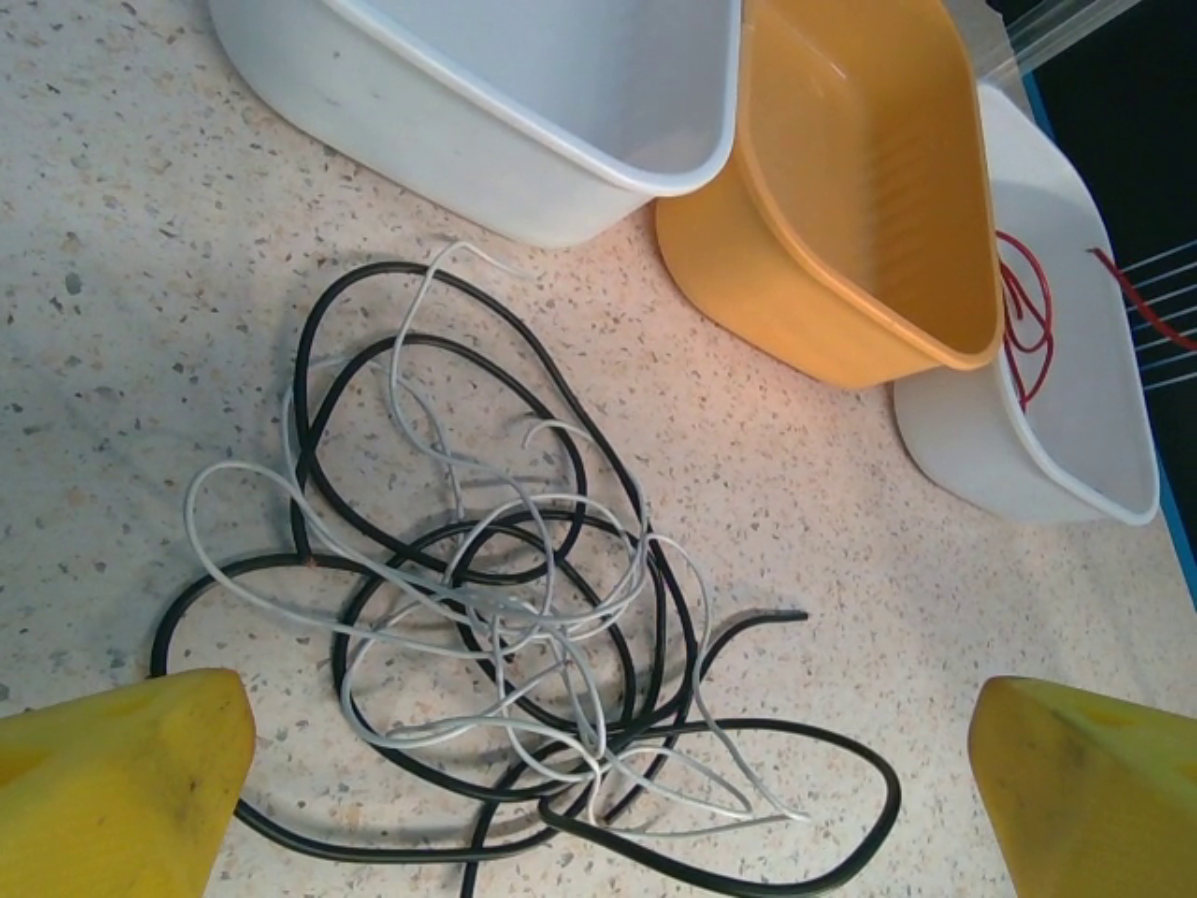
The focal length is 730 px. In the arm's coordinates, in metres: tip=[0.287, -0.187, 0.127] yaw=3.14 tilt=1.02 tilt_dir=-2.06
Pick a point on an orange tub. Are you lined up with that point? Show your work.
Orange tub: pixel (861, 206)
Going straight down, the gripper lands at: (327, 721)
Gap right in the picture ~ 0.247 m
Gap up in the picture ~ 0.270 m
Picture right, in the arm's axes = (cos(yaw), sin(yaw)) = (cos(3.14), sin(3.14)) = (-1.000, 0.002)
Picture up, in the arm's axes = (-sin(yaw), cos(yaw)) = (-0.002, -1.000)
Move = gap right * picture right + gap up * picture up = 0.247 * (-1.000, 0.002) + 0.270 * (-0.002, -1.000) = (-0.248, -0.270) m
Target = tip + move = (0.287, -0.187) + (-0.248, -0.270) = (0.039, -0.457) m
Distance to move = sqrt((-0.248)**2 + (-0.270)**2) = 0.367 m
Lined up (within 0.02 m)? 0.367 >= 0.02, so no
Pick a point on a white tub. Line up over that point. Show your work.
White tub: pixel (466, 133)
Going straight down, the gripper lands at: (327, 721)
Gap right in the picture ~ 0.000 m
Gap up in the picture ~ 0.148 m
Picture right, in the arm's axes = (cos(yaw), sin(yaw)) = (cos(3.14), sin(3.14)) = (-1.000, 0.002)
Picture up, in the arm's axes = (-sin(yaw), cos(yaw)) = (-0.002, -1.000)
Move = gap right * picture right + gap up * picture up = 0.000 * (-1.000, 0.002) + 0.148 * (-0.002, -1.000) = (0.000, -0.148) m
Target = tip + move = (0.287, -0.187) + (0.000, -0.148) = (0.287, -0.335) m
Distance to move = sqrt(0.000**2 + (-0.148)**2) = 0.148 m
Lined up to begin with (within 0.02 m)? 0.148 >= 0.02, so no
